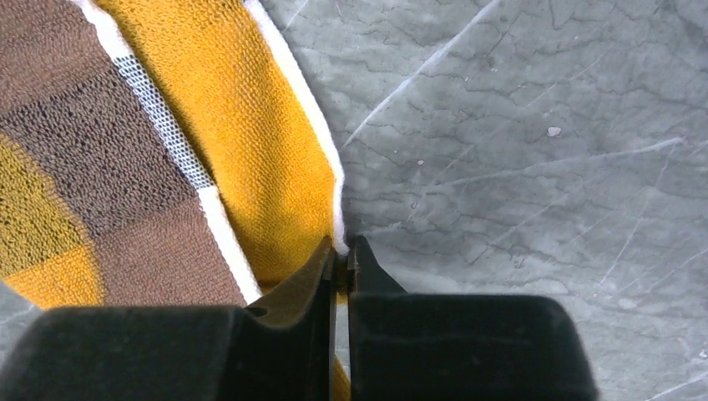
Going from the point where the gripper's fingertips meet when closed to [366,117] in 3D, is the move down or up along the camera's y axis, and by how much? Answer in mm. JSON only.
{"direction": "up", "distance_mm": 47}

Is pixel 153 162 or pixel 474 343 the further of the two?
pixel 153 162

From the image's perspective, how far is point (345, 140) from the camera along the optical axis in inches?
5.12

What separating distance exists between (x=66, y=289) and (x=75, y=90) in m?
0.073

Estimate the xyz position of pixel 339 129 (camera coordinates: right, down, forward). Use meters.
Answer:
(-0.007, -0.024, 0.128)

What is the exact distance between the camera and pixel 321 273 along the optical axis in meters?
0.099

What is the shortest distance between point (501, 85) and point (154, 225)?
0.426 feet

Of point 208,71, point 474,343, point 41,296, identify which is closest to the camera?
point 474,343

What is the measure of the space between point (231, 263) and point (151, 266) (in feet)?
0.095

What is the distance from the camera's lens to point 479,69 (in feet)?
0.388

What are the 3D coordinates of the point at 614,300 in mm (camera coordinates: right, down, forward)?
(118, 47, 167)

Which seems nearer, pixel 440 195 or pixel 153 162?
pixel 153 162

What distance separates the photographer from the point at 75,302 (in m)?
0.135

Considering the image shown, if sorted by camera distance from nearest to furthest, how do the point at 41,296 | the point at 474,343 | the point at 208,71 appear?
the point at 474,343 < the point at 208,71 < the point at 41,296

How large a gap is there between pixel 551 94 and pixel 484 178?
36 mm

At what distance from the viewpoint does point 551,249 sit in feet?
0.503

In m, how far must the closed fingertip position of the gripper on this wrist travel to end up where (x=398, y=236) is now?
0.022

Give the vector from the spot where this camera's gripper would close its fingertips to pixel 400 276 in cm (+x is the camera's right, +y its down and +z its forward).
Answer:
(2.3, 1.5, 1.1)

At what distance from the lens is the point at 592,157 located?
0.133 meters

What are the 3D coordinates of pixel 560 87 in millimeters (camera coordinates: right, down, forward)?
(67, -37, 121)

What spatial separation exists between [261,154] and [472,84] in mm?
75

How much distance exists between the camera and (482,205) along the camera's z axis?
0.469ft

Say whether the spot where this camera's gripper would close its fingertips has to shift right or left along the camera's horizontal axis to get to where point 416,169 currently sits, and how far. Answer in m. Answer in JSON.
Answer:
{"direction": "right", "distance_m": 0.026}

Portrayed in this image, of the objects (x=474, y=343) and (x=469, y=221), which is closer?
(x=474, y=343)

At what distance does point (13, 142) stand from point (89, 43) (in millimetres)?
41

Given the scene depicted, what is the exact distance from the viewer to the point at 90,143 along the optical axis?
0.115 metres

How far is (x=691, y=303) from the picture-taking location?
168 mm
